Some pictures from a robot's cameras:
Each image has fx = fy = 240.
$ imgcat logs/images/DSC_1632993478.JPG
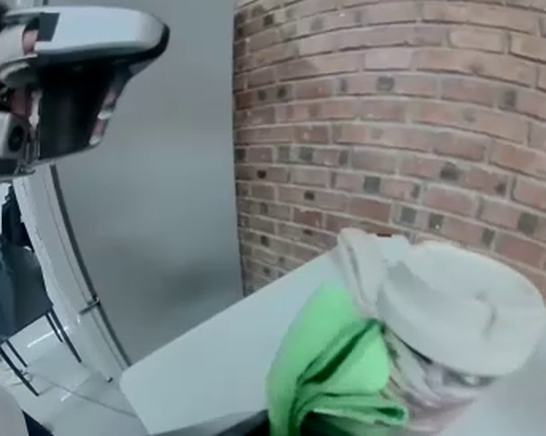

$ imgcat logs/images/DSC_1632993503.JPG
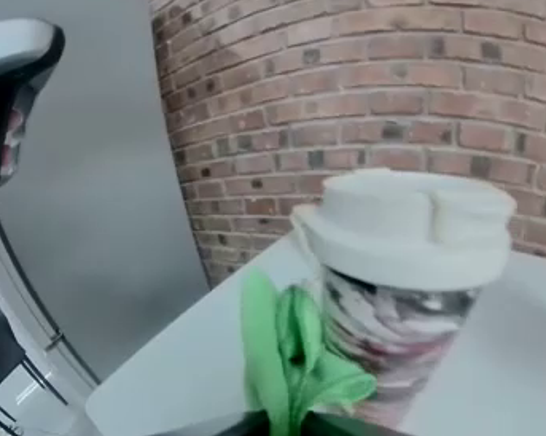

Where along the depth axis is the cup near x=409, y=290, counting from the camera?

7.0 centimeters

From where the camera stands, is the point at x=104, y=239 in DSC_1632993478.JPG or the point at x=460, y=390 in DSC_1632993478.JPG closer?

the point at x=460, y=390 in DSC_1632993478.JPG

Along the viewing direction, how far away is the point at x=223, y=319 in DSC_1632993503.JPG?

31.6 centimeters

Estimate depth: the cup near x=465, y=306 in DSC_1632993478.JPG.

7.5 centimeters

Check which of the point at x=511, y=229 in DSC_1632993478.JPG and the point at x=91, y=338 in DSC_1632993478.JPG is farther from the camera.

the point at x=91, y=338 in DSC_1632993478.JPG

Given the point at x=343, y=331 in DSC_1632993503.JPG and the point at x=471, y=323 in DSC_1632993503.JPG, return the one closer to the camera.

the point at x=343, y=331 in DSC_1632993503.JPG

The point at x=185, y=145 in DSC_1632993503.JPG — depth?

80.3 centimeters

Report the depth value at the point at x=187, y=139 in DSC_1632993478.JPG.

66.4 centimeters

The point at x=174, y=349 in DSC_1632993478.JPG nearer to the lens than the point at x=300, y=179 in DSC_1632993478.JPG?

yes

